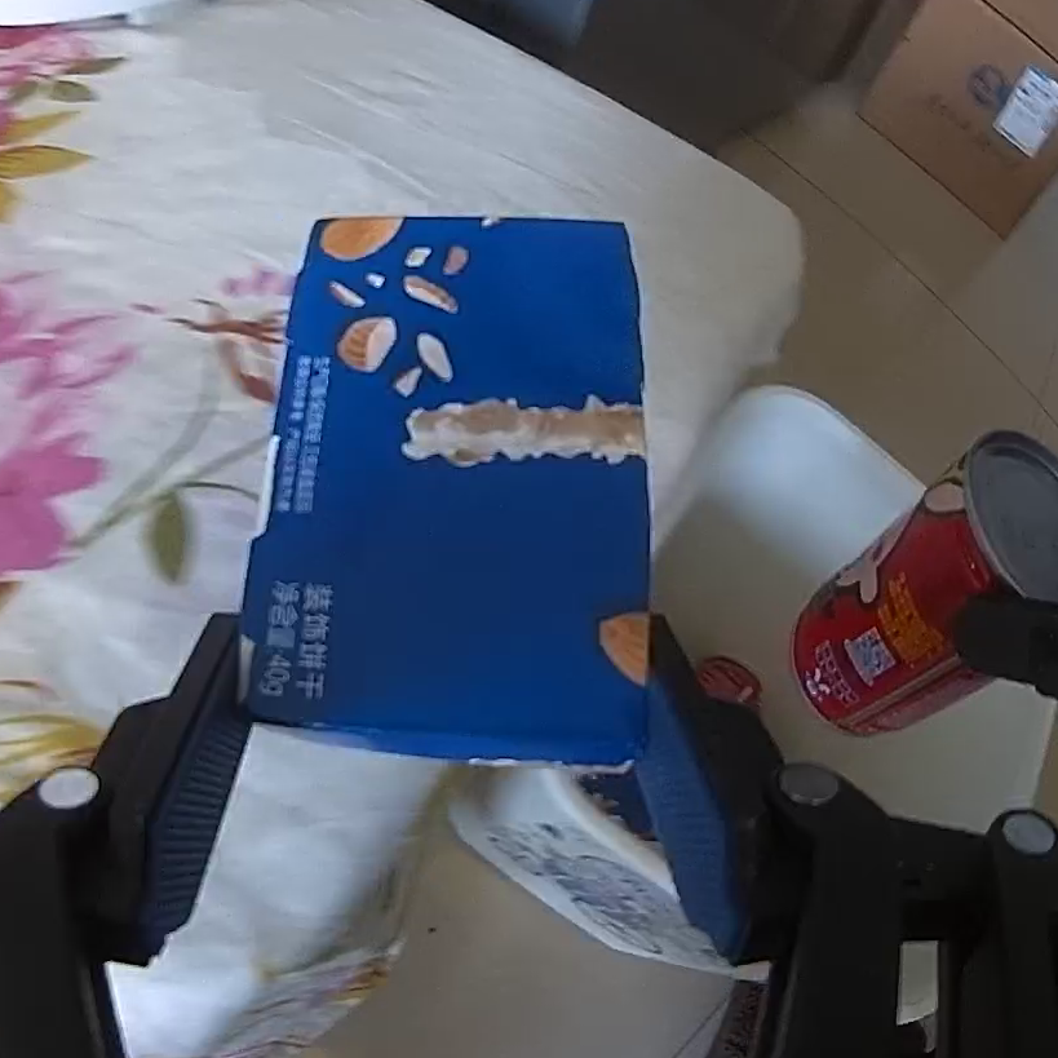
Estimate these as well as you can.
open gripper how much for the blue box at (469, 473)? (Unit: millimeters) 55
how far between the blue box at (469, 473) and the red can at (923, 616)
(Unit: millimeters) 117
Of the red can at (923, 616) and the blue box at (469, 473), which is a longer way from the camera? red can
